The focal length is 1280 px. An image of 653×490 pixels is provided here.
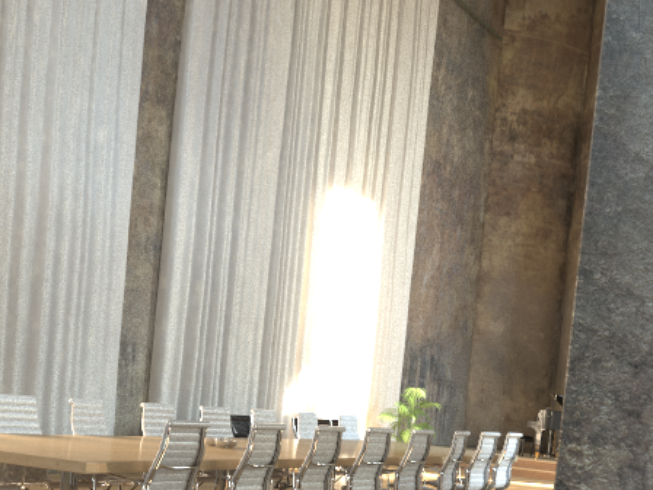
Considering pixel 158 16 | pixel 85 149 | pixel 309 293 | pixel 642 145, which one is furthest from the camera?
pixel 309 293

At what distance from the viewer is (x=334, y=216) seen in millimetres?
20729

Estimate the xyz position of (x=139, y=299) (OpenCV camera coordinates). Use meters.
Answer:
(-2.29, 0.70, 16.34)

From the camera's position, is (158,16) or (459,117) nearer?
(158,16)

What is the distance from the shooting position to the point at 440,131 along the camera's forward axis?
81.8 feet

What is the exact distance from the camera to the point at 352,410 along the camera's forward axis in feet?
70.9

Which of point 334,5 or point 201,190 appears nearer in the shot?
point 201,190

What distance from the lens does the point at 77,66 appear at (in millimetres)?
15044

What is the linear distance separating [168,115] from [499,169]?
11978 mm

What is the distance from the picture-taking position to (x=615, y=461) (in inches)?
168

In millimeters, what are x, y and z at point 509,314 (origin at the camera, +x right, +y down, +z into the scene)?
(3861, 1420, 27253)

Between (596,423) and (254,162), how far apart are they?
1436cm

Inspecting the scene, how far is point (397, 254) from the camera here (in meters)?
23.0

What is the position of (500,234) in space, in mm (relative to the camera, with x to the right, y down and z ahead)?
(3662, -244, 27364)

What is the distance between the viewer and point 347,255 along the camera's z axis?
21168 mm

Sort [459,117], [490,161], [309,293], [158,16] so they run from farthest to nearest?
1. [490,161]
2. [459,117]
3. [309,293]
4. [158,16]

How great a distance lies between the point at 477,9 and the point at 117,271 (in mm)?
12953

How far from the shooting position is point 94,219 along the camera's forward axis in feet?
50.0

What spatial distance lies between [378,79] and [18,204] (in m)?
9.08

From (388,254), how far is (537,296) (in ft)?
19.7

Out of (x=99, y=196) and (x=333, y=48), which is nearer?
(x=99, y=196)

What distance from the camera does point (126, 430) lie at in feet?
52.9

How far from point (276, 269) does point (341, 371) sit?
288 cm
